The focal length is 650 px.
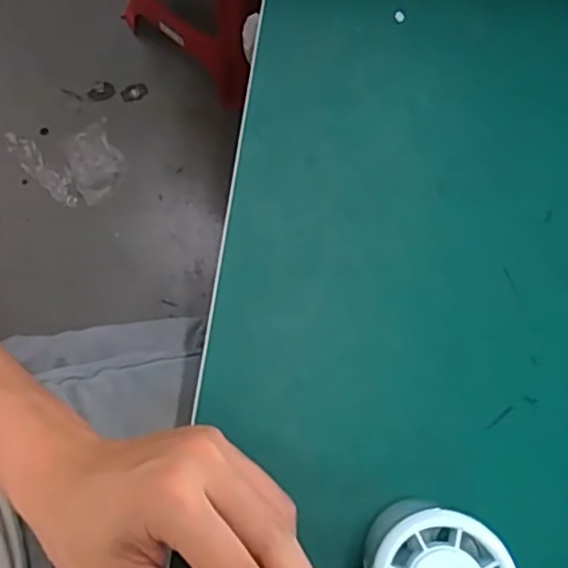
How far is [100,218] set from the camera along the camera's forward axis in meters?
1.129

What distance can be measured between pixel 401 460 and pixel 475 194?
0.520 feet

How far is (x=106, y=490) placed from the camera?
11.26 inches

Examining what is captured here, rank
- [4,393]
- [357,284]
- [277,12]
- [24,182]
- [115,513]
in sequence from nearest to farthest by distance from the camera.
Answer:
1. [115,513]
2. [4,393]
3. [357,284]
4. [277,12]
5. [24,182]

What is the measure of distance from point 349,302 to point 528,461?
4.73 inches

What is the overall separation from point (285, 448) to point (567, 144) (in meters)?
0.249

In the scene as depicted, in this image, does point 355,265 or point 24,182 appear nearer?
point 355,265

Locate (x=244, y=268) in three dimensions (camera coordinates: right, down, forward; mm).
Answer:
(-23, -9, 366)

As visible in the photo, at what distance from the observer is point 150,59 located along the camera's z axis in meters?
1.174

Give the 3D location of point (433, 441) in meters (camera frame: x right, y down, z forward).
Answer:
(0.076, 0.080, 0.352)

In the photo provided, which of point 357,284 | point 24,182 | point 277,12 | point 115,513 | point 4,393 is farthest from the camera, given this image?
point 24,182

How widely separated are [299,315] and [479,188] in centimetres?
13.4

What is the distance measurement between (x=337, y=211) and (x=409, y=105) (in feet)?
0.281

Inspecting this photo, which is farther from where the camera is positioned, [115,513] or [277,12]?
[277,12]

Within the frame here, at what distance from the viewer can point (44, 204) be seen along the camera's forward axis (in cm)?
113.5

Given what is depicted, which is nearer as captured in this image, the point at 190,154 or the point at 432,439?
the point at 432,439

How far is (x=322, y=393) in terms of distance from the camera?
35.4 cm

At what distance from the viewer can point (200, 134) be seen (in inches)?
45.56

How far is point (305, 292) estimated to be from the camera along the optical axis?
1.208 ft

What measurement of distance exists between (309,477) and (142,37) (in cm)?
103.4

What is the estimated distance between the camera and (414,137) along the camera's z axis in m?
0.398

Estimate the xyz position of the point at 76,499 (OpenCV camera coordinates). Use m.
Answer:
(-0.092, 0.094, 0.293)

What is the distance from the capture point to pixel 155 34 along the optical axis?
44.84 inches
